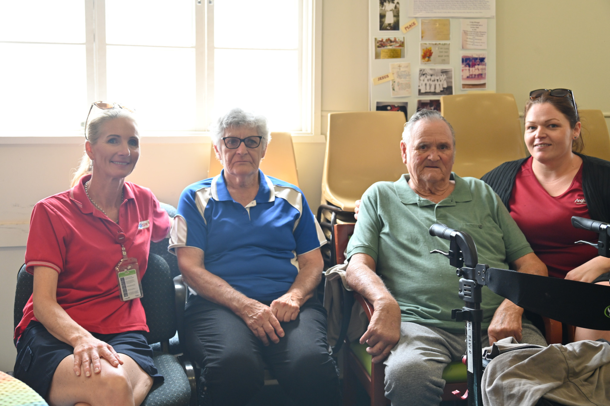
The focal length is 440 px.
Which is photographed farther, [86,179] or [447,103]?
[447,103]

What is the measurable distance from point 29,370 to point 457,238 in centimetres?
137

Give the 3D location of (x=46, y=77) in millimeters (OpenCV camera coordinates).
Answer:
(-1660, -811, 2857)

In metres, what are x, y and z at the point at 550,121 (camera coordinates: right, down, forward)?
(1.18, -0.39, 2.13)

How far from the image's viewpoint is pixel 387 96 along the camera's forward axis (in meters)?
3.09

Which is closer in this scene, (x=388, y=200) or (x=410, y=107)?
(x=388, y=200)

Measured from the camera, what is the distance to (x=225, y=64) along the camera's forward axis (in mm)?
3070

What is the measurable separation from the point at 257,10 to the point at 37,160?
1729 millimetres

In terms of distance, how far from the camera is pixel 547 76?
3.27 metres

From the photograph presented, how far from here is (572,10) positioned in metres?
3.26

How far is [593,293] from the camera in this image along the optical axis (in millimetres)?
799

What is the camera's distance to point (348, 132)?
2.93m

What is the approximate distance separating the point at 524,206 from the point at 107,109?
1.92 metres

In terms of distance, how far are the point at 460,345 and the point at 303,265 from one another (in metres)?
0.75

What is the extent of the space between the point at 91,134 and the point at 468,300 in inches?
61.5

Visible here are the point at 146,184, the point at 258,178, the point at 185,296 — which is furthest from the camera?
the point at 146,184

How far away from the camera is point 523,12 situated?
3.21 metres

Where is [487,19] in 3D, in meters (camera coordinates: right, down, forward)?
(1.29, -1.30, 3.15)

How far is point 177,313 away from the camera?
180 centimetres

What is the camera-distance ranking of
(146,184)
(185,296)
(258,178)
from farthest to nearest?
(146,184) → (258,178) → (185,296)

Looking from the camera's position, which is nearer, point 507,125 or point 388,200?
point 388,200

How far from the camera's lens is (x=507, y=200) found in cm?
216

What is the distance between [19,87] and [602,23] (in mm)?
4095
